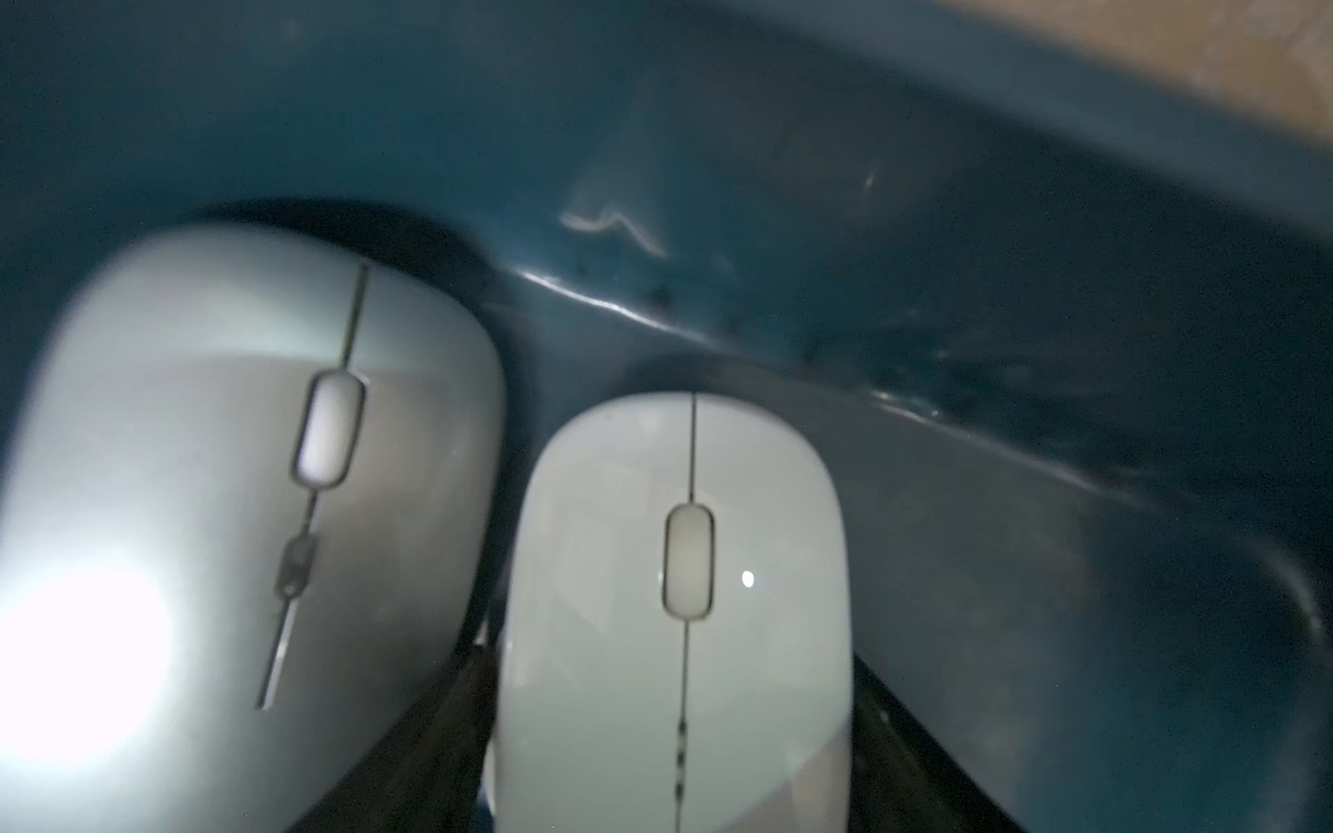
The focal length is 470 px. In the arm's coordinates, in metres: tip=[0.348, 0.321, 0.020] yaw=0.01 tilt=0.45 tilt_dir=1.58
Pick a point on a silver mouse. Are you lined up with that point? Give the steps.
Silver mouse: at (239, 505)
Going straight down, the gripper lands at: (662, 679)
Error right in the picture ≈ -0.065 m
Error up in the picture ≈ 0.037 m
Picture right, in the arm's axes = (cos(yaw), sin(yaw)) = (cos(0.01), sin(0.01)) = (1.000, 0.010)
Picture up, in the arm's axes = (-sin(yaw), cos(yaw)) = (-0.010, 1.000)
Move = error right × picture right + error up × picture up = -0.065 × (1.000, 0.010) + 0.037 × (-0.010, 1.000) = (-0.065, 0.036) m
New position = tip + move = (0.348, 0.321) + (-0.065, 0.036) = (0.283, 0.357) m
Length of the move = √((-0.065)² + 0.036²) = 0.074 m
Lined up (within 0.02 m)? 0.074 ≥ 0.02, so no
